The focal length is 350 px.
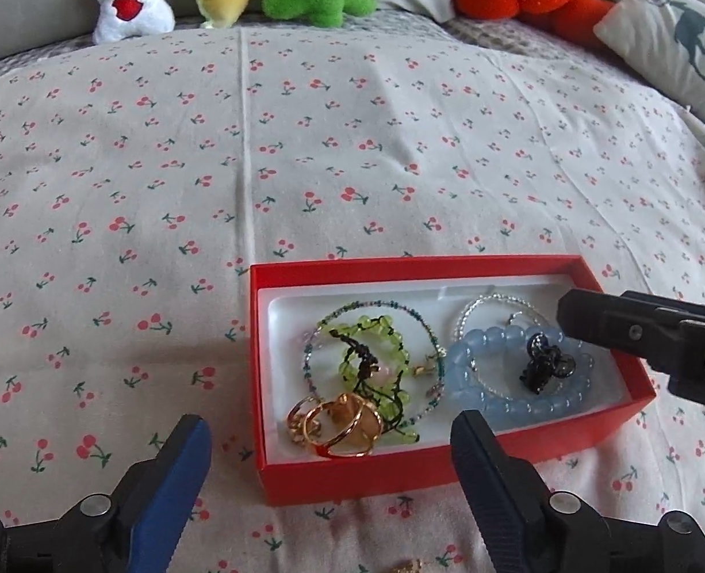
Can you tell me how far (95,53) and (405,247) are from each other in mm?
380

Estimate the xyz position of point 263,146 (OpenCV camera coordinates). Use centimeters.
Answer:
(-7.0, -11.2, 32.0)

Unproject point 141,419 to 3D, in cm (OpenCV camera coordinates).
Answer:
(-9.8, 6.2, 17.4)

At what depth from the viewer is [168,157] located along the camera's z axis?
300 millimetres

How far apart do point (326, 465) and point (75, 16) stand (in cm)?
70.1

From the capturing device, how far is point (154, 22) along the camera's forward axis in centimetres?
43.8

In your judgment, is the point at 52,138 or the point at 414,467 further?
the point at 52,138

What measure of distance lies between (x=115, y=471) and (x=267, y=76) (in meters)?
0.34

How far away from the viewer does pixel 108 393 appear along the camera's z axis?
0.581 ft

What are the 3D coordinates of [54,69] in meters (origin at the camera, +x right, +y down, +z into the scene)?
(-0.304, -0.229, 0.314)

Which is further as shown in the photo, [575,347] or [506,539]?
[575,347]

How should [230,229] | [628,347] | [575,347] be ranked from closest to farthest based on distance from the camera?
[628,347] → [575,347] → [230,229]

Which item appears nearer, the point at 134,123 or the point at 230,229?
the point at 230,229

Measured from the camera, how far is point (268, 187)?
0.922 feet

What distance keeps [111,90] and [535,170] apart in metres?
0.40

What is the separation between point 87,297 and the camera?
0.697 ft

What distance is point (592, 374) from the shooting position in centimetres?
18.2

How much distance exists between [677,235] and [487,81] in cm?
25.7

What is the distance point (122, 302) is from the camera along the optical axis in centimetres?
21.3

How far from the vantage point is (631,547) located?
5.3 cm

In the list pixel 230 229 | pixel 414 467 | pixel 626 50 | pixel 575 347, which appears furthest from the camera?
pixel 626 50

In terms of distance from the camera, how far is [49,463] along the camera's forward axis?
0.485 ft
